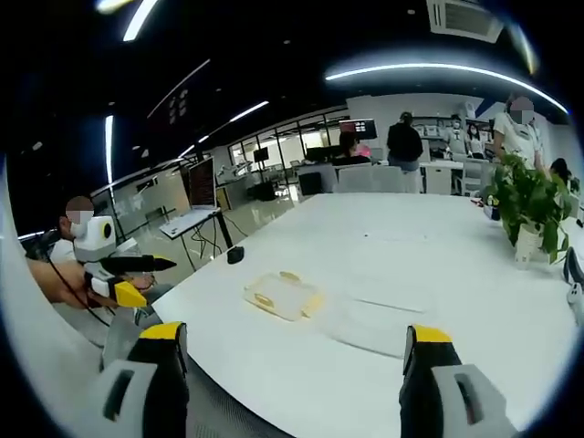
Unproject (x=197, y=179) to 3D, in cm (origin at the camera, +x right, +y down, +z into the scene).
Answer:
(-49.4, -27.7, 87.7)

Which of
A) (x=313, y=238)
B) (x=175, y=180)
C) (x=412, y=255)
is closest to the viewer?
(x=412, y=255)

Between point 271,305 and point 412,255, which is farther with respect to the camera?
point 412,255

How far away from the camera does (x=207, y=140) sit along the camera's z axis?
16.881 feet

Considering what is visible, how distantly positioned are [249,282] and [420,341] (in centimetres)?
49.3

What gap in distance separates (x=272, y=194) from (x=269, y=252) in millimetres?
4629

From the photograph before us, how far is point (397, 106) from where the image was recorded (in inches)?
139.60

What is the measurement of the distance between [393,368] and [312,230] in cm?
60.6

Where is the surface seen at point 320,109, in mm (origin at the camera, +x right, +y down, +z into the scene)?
(819, -3686, 4870)

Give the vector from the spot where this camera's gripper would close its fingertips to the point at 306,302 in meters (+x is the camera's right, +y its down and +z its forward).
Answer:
(0.017, 0.098, 0.276)

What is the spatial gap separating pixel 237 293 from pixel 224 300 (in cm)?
4.3

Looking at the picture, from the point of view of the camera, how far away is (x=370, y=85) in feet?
11.468

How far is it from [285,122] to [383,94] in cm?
308.0

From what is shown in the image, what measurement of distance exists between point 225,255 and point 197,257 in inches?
90.09

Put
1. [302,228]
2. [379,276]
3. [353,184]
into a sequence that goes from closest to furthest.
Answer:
1. [379,276]
2. [302,228]
3. [353,184]

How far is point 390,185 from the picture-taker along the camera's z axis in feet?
3.507

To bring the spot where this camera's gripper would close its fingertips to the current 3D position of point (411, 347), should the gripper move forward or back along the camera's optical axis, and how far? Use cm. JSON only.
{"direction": "back", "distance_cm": 5.8}

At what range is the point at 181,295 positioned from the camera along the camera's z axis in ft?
1.663

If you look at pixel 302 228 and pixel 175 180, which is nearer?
pixel 302 228

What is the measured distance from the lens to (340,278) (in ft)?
1.493

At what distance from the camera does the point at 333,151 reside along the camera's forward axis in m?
4.794

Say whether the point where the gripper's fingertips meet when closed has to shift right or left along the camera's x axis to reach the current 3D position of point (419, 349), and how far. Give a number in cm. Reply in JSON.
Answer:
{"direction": "right", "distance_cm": 4.9}

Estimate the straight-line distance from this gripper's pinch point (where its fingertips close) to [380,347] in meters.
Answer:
0.230

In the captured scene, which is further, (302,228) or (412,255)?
(302,228)

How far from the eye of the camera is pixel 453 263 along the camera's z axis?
1.228 feet

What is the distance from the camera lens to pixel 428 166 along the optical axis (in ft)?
6.654

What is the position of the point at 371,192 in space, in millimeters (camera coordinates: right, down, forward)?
(504, -263, 1145)
